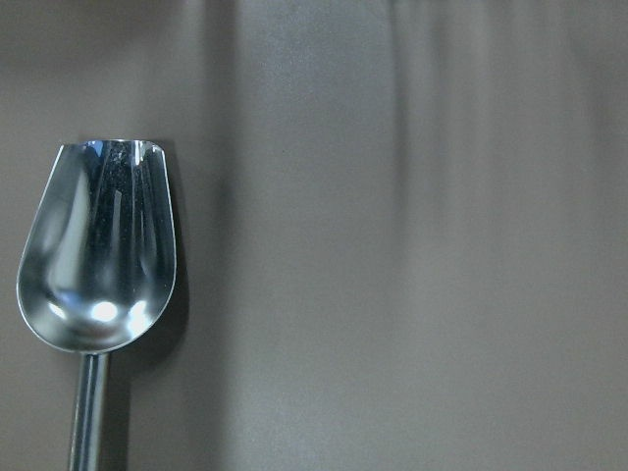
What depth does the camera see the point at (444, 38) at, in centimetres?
34.0 cm.

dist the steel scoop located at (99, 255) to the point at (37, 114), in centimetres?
12.1 cm.

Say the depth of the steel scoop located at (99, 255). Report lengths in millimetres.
295 mm.

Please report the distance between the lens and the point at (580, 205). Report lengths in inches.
13.3 in.

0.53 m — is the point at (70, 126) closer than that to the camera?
Yes.

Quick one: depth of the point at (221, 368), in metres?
0.322 m.

